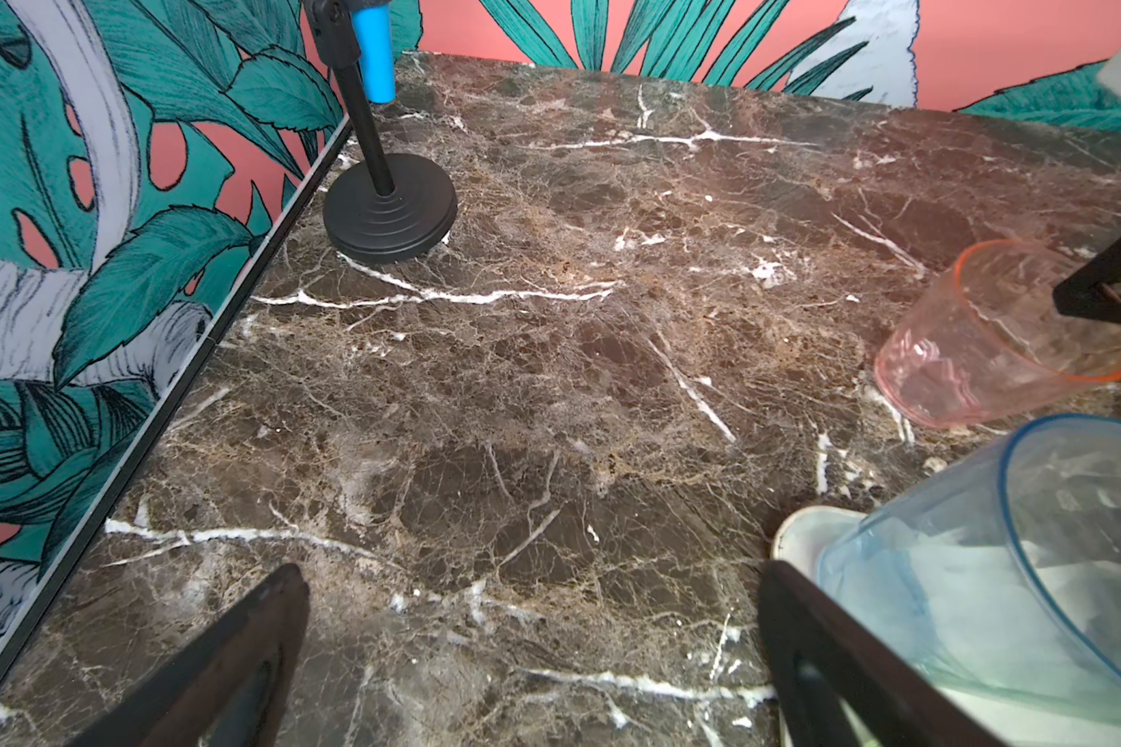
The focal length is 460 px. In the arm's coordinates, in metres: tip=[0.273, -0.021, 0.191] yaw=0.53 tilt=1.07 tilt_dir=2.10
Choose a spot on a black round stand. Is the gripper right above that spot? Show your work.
Black round stand: at (380, 228)
Where the gripper would land: (522, 636)
Offset right in the picture ≈ -0.115 m
Offset up in the picture ≈ 0.262 m
Picture right, in the arm's axes = (cos(yaw), sin(yaw)) = (cos(0.53), sin(0.53)) = (0.863, 0.506)
Picture up, in the arm's axes = (-sin(yaw), cos(yaw)) = (-0.506, 0.863)
Move = offset right × picture right + offset up × picture up = -0.115 × (0.863, 0.506) + 0.262 × (-0.506, 0.863) = (-0.232, 0.168) m
New position = tip + move = (0.273, -0.021) + (-0.232, 0.168) = (0.041, 0.147) m
Length of the move = √((-0.232)² + 0.168²) = 0.286 m
Lined up (within 0.02 m)? 0.286 ≥ 0.02, so no
